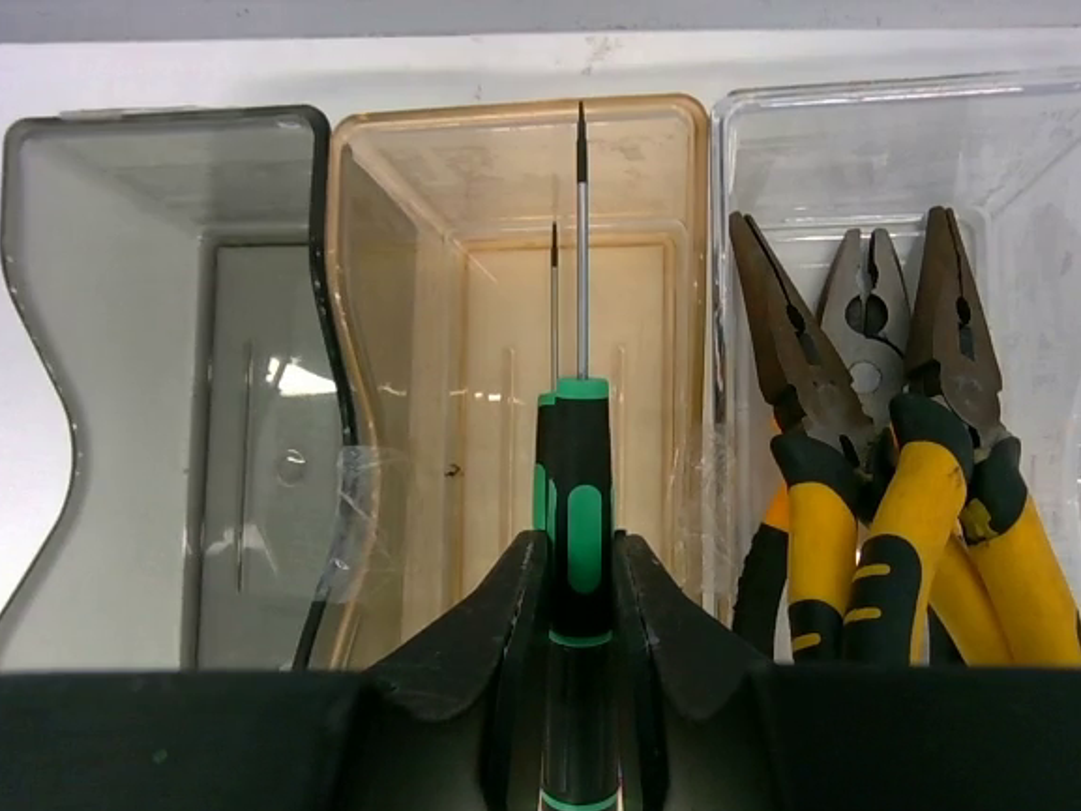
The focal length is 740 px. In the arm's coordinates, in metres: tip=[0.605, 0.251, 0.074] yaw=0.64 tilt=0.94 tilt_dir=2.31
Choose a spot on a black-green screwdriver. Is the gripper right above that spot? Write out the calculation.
Black-green screwdriver: at (581, 478)
Going straight down, the gripper lands at: (580, 549)
Gap right in the picture ≈ 0.003 m
Gap up in the picture ≈ 0.014 m
Picture right, in the arm's axes = (cos(yaw), sin(yaw)) = (cos(0.64), sin(0.64)) = (0.802, 0.597)
Picture up, in the arm's axes = (-sin(yaw), cos(yaw)) = (-0.597, 0.802)
Move = gap right * picture right + gap up * picture up = 0.003 * (0.802, 0.597) + 0.014 * (-0.597, 0.802) = (-0.006, 0.013) m
New position = tip + move = (0.605, 0.251) + (-0.006, 0.013) = (0.599, 0.264) m
Length of the move = sqrt((-0.006)^2 + 0.013^2) = 0.014 m
Lined up (within 0.02 m)? 0.014 < 0.02, so yes
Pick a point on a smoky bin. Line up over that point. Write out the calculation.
Smoky bin: at (156, 281)
Going straight down, the gripper lands at: (580, 549)
Gap right in the picture ≈ -0.132 m
Gap up in the picture ≈ 0.074 m
Picture right, in the arm's axes = (cos(yaw), sin(yaw)) = (cos(0.64), sin(0.64)) = (0.802, 0.597)
Picture up, in the arm's axes = (-sin(yaw), cos(yaw)) = (-0.597, 0.802)
Move = gap right * picture right + gap up * picture up = -0.132 * (0.802, 0.597) + 0.074 * (-0.597, 0.802) = (-0.150, -0.019) m
New position = tip + move = (0.605, 0.251) + (-0.150, -0.019) = (0.455, 0.232) m
Length of the move = sqrt((-0.150)^2 + (-0.019)^2) = 0.151 m
Lined up already (within 0.02 m)? 0.151 >= 0.02, so no
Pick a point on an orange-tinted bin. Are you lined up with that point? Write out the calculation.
Orange-tinted bin: at (643, 188)
Going straight down, the gripper lands at: (580, 549)
Gap right in the picture ≈ 0.011 m
Gap up in the picture ≈ 0.089 m
Picture right, in the arm's axes = (cos(yaw), sin(yaw)) = (cos(0.64), sin(0.64)) = (0.802, 0.597)
Picture up, in the arm's axes = (-sin(yaw), cos(yaw)) = (-0.597, 0.802)
Move = gap right * picture right + gap up * picture up = 0.011 * (0.802, 0.597) + 0.089 * (-0.597, 0.802) = (-0.044, 0.078) m
New position = tip + move = (0.605, 0.251) + (-0.044, 0.078) = (0.561, 0.329) m
Length of the move = sqrt((-0.044)^2 + 0.078^2) = 0.090 m
Lined up (within 0.02 m)? 0.090 >= 0.02, so no
